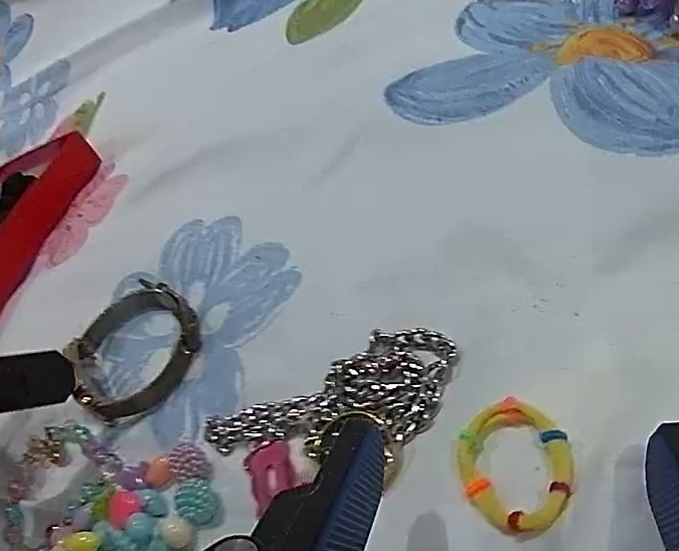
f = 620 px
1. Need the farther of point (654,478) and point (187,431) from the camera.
Point (187,431)
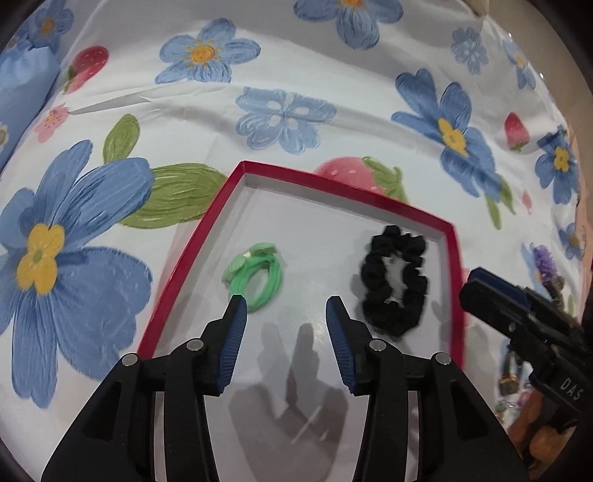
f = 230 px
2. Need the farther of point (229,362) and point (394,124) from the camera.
Point (394,124)
